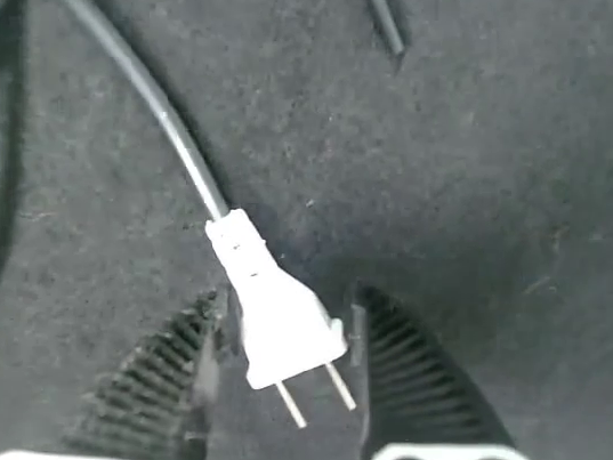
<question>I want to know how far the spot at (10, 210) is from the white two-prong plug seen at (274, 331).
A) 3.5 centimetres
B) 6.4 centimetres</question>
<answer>B)</answer>
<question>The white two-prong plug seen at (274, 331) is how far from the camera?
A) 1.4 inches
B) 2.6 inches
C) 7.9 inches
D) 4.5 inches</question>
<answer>D)</answer>
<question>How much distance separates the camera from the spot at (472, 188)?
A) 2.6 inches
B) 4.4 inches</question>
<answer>B)</answer>
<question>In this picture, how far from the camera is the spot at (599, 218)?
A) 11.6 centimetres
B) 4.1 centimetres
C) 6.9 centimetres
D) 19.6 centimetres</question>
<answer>A)</answer>
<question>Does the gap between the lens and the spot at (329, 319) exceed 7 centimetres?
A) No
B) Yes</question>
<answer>B)</answer>
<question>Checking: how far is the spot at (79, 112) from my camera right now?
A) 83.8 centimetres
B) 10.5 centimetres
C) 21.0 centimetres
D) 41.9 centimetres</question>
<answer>B)</answer>
